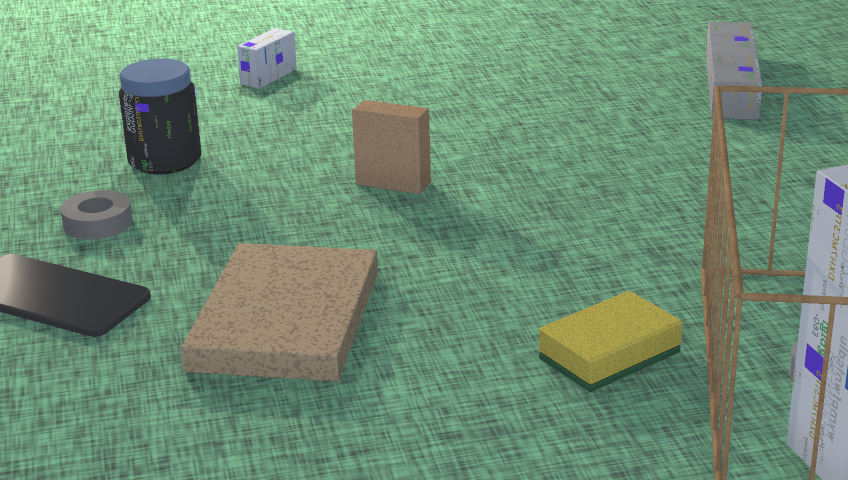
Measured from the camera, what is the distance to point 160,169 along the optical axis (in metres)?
1.44

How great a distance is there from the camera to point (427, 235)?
1.32 meters

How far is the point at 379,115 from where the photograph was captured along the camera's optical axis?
4.503 feet

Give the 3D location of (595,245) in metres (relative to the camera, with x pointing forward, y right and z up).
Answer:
(1.297, 0.151, -0.005)

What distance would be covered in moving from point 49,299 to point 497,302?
370 mm

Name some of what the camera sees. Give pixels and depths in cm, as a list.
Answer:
- phone (66, 296): 122.3 cm
- sponge (609, 340): 110.3 cm

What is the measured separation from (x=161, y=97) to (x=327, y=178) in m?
0.18

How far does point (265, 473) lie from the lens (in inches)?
40.00

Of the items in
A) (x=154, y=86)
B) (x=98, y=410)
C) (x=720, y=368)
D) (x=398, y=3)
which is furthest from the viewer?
(x=398, y=3)

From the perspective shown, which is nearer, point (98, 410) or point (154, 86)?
point (98, 410)

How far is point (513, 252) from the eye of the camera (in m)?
1.29

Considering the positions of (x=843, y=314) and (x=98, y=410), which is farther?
(x=98, y=410)

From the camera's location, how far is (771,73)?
1645 mm

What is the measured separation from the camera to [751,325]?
3.847ft

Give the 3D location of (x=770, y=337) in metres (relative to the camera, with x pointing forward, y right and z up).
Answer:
(1.156, 0.271, -0.076)

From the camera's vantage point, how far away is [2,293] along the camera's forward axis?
123.0 cm

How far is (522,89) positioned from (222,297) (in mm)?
555

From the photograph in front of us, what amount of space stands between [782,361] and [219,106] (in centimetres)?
72.5
